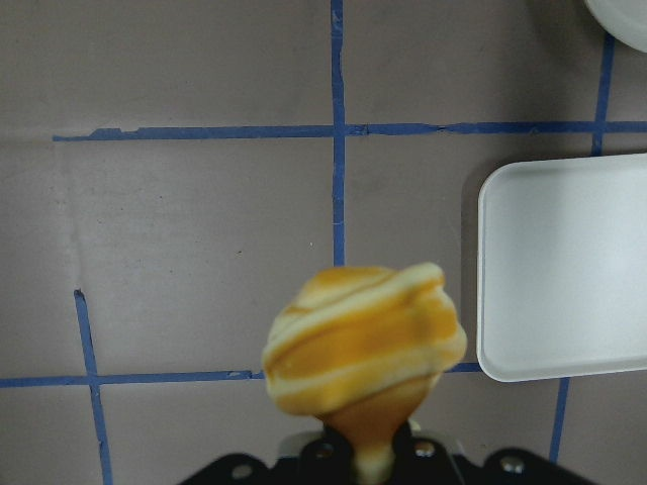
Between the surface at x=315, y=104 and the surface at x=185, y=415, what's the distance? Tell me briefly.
Straight-line distance, the surface at x=315, y=104 to the surface at x=185, y=415: 0.336 metres.
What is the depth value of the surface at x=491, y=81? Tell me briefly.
The z-distance from the camera to the surface at x=491, y=81 is 0.411 metres.
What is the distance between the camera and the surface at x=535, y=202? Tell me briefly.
Seen from the camera, the surface at x=535, y=202 lies at a depth of 0.438 metres.
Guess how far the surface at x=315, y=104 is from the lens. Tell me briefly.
From the viewpoint of this photo, the surface at x=315, y=104 is 0.410 metres away.
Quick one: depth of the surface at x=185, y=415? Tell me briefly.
The distance from the camera to the surface at x=185, y=415 is 0.484 metres.
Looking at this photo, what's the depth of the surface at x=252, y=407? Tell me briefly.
The estimated depth of the surface at x=252, y=407 from the camera is 0.484 metres.
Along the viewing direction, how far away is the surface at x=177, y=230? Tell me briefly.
From where the picture was taken, the surface at x=177, y=230 is about 0.434 metres away.
